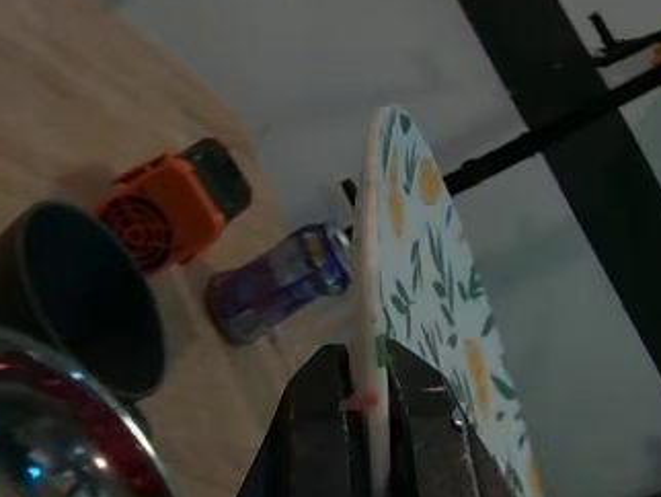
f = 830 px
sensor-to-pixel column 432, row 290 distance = 16.4 centimeters
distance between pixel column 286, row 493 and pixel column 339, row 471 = 0.6 centimeters
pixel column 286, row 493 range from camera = 7.5 centimeters
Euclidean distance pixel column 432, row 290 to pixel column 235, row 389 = 43.0 centimeters
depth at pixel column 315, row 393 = 9.0 centimeters
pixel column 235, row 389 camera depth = 57.5 centimeters
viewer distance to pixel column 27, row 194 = 45.9 centimeters
